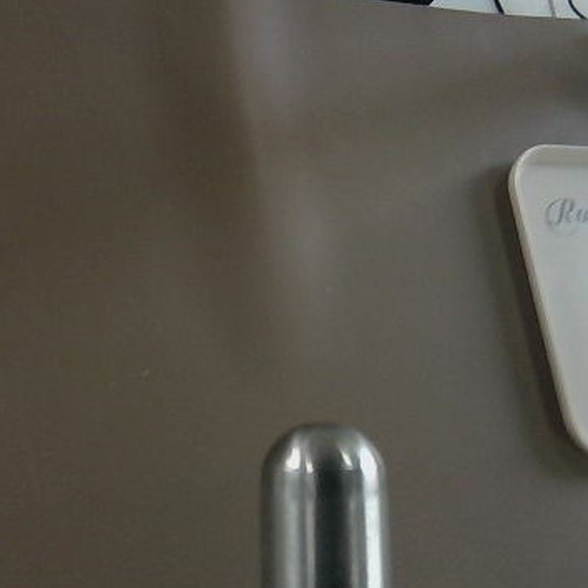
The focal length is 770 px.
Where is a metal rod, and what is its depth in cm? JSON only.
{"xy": [326, 583], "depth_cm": 12.1}
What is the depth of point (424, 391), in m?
0.43
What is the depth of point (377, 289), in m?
0.44
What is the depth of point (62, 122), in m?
0.41
